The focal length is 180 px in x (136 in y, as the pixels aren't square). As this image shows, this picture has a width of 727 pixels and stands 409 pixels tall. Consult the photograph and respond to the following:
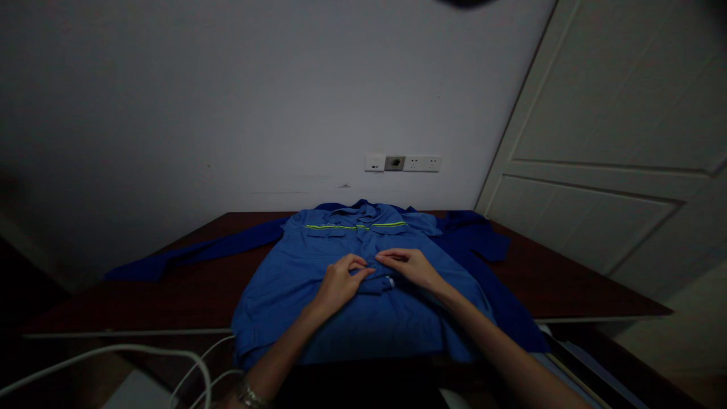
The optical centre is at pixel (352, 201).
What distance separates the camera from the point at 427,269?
0.955 ft

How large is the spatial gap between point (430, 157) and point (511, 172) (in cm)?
32.0

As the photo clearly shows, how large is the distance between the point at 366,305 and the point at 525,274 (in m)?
0.421

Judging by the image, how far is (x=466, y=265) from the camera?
44.9 cm

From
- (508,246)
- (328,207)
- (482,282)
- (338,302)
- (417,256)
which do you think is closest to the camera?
(338,302)

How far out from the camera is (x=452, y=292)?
0.267 metres

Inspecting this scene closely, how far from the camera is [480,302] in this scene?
33.5cm

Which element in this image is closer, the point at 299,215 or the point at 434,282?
the point at 434,282

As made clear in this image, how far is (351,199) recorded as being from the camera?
2.725ft

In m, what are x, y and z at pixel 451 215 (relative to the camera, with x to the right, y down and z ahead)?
(0.395, 0.072, 0.699)

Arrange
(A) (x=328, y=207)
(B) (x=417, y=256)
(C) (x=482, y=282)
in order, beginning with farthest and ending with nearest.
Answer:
(A) (x=328, y=207)
(C) (x=482, y=282)
(B) (x=417, y=256)

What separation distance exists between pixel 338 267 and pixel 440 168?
2.442ft

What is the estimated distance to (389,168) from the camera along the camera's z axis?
77.5 centimetres

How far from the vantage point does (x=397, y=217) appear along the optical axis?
2.299 ft

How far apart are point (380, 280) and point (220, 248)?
0.465 metres

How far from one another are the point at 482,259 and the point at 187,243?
0.925m

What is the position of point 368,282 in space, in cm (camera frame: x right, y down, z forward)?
(3.1, 20.0, 33.2)

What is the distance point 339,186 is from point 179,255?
598 mm

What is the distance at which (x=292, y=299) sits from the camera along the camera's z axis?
0.336 metres

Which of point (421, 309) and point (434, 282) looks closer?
point (434, 282)

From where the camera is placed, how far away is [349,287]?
281mm

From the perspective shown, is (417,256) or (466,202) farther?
(466,202)

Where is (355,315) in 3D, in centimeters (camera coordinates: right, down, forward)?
(0.7, 27.2, 32.0)
